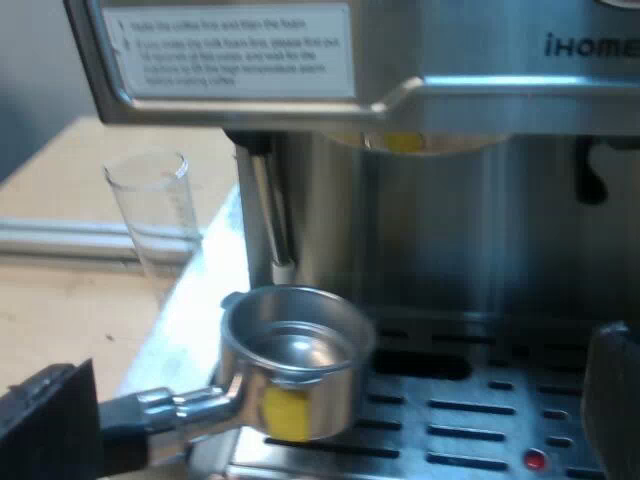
Could you check if the steam wand located at (x=273, y=221) is closer to the camera than 400mm?
A) Yes
B) No
A) Yes
How much more depth does the spot at (x=401, y=330) have than the spot at (x=451, y=139)?
A) 265mm
B) 152mm
B) 152mm
What distance is the drip grate located at (x=480, y=410) from the camera at?
A) 431mm
B) 606mm
C) 218mm
D) 307mm
D) 307mm
How far off is the spot at (x=512, y=294) from whoever took this picture?
A) 345mm
B) 101mm
C) 638mm
D) 186mm
A) 345mm
Say how far the drip grate located at (x=480, y=410) is from the steam wand located at (x=273, y=221).
A) 146mm
B) 86mm
A) 146mm
